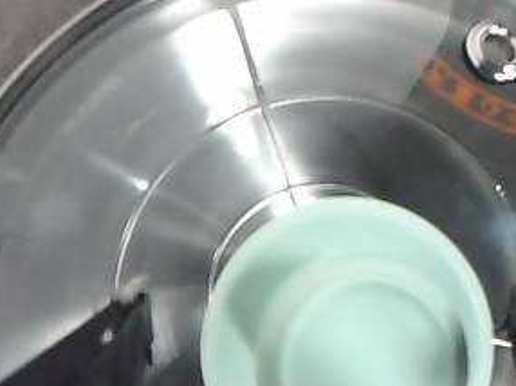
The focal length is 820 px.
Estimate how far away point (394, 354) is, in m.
0.113
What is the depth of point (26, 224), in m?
0.162
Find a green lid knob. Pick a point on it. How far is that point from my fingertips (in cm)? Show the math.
Where the fingertips would meet: pixel (339, 312), depth ≈ 12.3 cm
Green lid knob: pixel (347, 341), depth ≈ 11.3 cm
Ahead = object depth - fingertip depth = 11.3 - 12.3 = -1.0 cm
Right of the fingertips ≈ 0.1 cm
Down from the fingertips ≈ 0.2 cm
Total distance = √(ahead² + right² + down²) = √((-1.0)² + 0.1² + 0.2²) = 1.0 cm
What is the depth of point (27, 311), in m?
0.166
